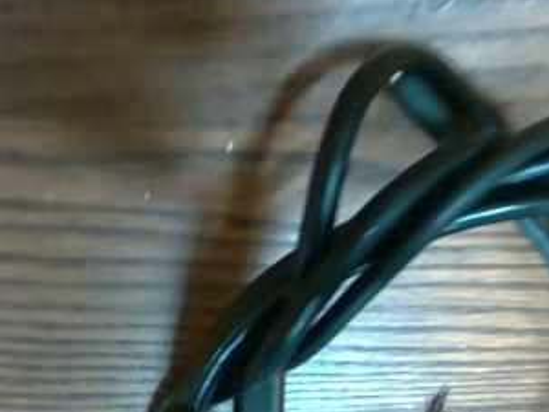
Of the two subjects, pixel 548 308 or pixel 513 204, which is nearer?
pixel 513 204

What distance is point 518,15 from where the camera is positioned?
111 millimetres

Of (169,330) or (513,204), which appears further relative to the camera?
(169,330)

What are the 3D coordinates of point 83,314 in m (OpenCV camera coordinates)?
(-0.042, 0.024, 0.133)

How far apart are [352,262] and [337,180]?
1.7cm

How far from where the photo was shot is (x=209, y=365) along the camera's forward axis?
125mm

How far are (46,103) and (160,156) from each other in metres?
0.022

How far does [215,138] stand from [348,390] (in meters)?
0.071

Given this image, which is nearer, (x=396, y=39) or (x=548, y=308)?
(x=396, y=39)

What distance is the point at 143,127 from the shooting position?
0.383 ft

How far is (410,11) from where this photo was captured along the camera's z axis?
0.110 metres

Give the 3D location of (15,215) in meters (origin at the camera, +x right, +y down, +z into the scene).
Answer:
(-0.051, 0.002, 0.123)

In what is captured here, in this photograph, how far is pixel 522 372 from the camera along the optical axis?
0.477 feet

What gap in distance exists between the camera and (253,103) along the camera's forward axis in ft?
0.380

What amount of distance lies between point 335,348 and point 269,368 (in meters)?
0.024

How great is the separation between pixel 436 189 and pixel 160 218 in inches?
2.21

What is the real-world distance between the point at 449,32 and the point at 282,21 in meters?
0.032

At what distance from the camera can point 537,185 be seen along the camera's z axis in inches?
4.32

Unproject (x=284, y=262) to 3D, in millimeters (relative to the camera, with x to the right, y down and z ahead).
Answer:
(2, 12, 123)

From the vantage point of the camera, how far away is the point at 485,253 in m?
0.131

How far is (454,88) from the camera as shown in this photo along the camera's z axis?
0.114 m
